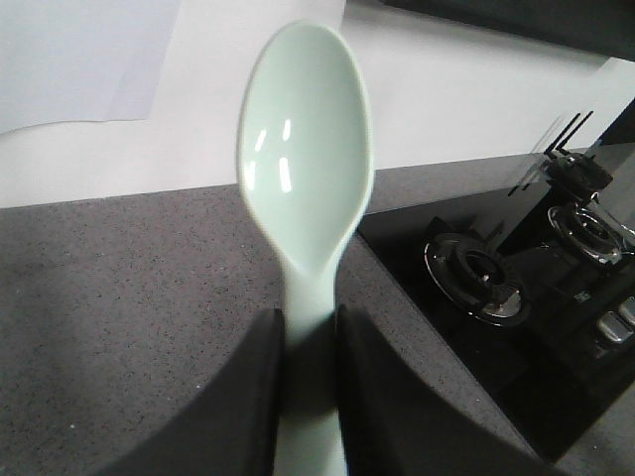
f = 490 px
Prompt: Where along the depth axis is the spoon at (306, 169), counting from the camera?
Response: 14.0 centimetres

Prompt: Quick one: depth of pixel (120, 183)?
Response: 58.8 centimetres

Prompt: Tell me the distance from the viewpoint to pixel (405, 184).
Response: 90.8 centimetres

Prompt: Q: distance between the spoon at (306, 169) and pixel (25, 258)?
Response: 44.9 centimetres

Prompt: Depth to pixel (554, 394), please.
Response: 64.9 centimetres

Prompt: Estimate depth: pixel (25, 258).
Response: 48.7 centimetres

